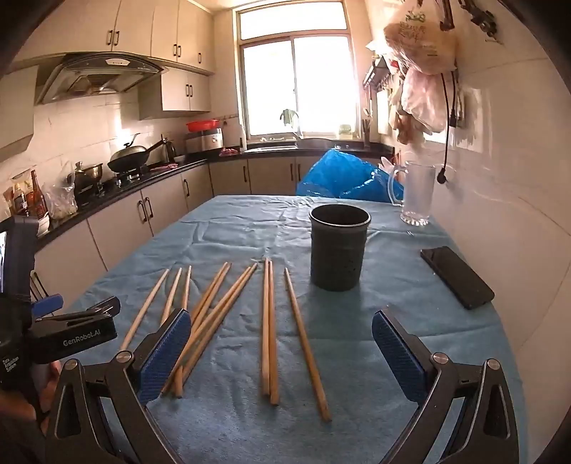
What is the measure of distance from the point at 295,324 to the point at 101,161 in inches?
68.55

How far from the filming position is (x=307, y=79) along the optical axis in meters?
1.66

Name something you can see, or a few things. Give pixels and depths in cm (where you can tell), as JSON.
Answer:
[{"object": "black phone", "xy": [457, 277], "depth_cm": 27.3}, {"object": "dark cylindrical holder", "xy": [338, 246], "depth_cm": 25.9}, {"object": "glass pitcher", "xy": [416, 193]}, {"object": "blue cloth", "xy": [357, 321], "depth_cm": 24.2}, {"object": "blue plastic bag", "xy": [343, 177], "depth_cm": 85.9}]

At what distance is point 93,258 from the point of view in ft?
2.48

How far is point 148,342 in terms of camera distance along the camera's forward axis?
2.91 inches

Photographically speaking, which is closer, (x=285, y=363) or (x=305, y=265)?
(x=285, y=363)

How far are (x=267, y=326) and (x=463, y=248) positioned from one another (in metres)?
0.60

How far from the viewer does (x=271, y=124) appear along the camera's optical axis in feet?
6.55

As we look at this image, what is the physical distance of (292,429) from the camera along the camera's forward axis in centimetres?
13.7

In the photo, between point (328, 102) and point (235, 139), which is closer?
point (328, 102)

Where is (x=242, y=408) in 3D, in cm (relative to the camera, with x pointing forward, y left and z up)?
(15.5, 3.5, -14.5)

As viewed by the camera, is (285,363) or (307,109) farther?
(307,109)

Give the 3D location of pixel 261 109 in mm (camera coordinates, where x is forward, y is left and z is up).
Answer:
(1936, 206, 1416)

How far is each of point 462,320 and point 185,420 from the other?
1.134 ft

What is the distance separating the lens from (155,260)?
0.38 meters

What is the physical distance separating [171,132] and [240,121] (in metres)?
0.71

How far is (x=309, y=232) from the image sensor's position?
0.46m

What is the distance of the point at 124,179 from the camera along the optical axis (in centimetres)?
105.2
